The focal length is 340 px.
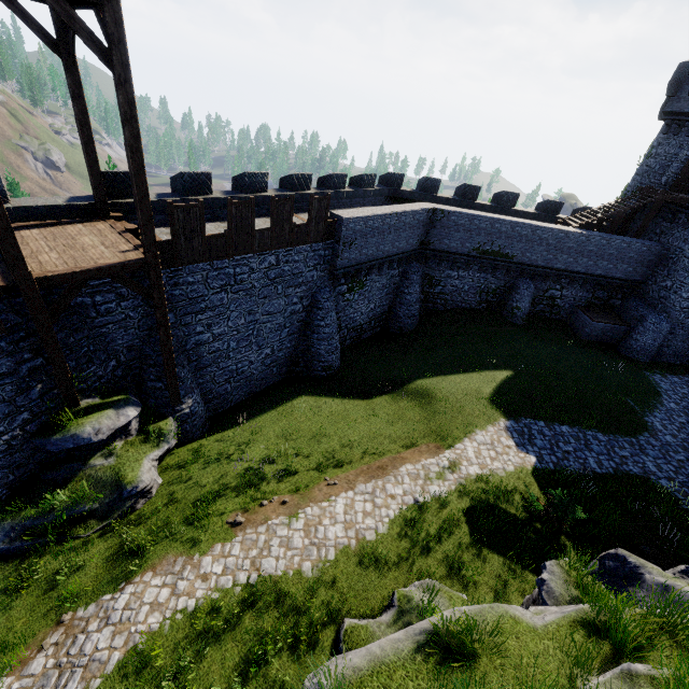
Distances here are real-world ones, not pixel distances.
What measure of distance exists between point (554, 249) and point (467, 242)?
19.7 ft

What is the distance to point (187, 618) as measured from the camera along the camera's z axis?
848 centimetres

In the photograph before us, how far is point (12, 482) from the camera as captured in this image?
32.6ft

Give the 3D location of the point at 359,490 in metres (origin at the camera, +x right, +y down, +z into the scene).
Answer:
(0.51, 5.15, 12.17)

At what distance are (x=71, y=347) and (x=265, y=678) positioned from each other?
1038 centimetres

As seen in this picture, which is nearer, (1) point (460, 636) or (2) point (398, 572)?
(1) point (460, 636)

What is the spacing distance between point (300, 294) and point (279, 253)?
283 centimetres

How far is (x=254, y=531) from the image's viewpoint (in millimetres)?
10484

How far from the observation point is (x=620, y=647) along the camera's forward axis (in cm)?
551

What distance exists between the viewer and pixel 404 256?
872 inches

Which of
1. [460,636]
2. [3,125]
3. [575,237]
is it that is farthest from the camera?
[3,125]

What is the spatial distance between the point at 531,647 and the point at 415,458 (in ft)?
28.3

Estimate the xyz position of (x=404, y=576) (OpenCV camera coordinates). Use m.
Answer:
(1.74, 6.76, 10.04)

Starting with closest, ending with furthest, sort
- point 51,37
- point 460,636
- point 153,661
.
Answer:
point 460,636 → point 153,661 → point 51,37

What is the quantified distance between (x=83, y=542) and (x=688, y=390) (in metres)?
31.3

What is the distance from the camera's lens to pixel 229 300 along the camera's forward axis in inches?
571

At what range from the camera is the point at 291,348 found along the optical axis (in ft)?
62.7

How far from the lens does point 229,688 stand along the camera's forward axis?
762 cm

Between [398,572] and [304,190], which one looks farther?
[304,190]

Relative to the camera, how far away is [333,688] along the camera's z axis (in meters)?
4.78

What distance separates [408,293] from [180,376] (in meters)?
15.8

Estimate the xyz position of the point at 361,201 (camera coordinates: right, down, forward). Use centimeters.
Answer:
(110, -939, 2267)
